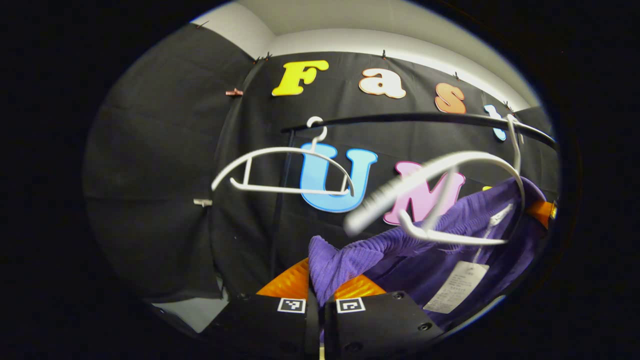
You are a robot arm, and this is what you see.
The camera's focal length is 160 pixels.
(1) how far is it the rail at column 425, row 119 to pixel column 372, row 297
I need it in cm. Answer in a sentence.
Solution: My estimate is 24.0 centimeters.
(2) Pixel column 424, row 92 is further than pixel column 372, row 297 by how much? I need it in cm. Tell me briefly.
Solution: Something like 50.4 centimeters.
(3) farther from camera: pixel column 433, row 144 or the rail at column 425, row 119? Answer in a sentence.
Solution: Pixel column 433, row 144 is the more distant one.
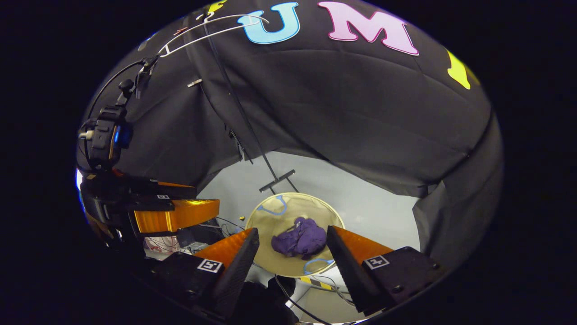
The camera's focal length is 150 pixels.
(4) how far is it pixel column 213, row 136 to pixel column 346, row 256
I need it in cm. Answer in a sentence.
Solution: My estimate is 120.7 centimeters.
(5) farther from camera: pixel column 346, row 256 or pixel column 250, row 171? Answer in a sentence.
Solution: Pixel column 250, row 171 is the more distant one.
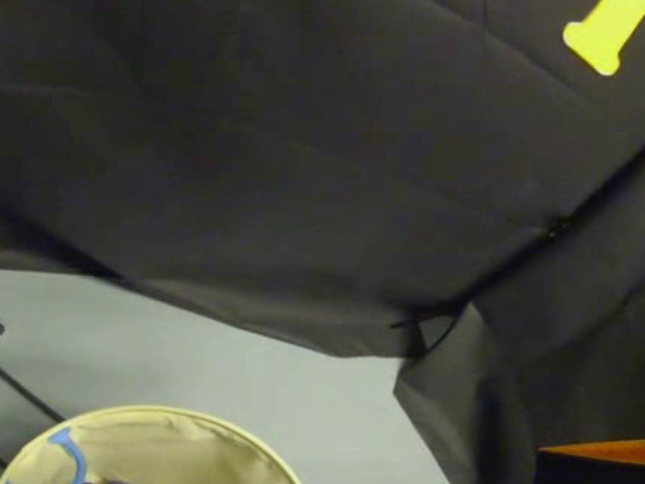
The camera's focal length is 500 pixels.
(6) how far is it pixel column 240, row 175 to pixel column 389, row 257
I need it in cm. Answer in a sentence.
Solution: My estimate is 31.6 centimeters.
(7) farther from camera: pixel column 78, row 357 or pixel column 240, row 175? Answer in a sentence.
Solution: Pixel column 78, row 357 is the more distant one.
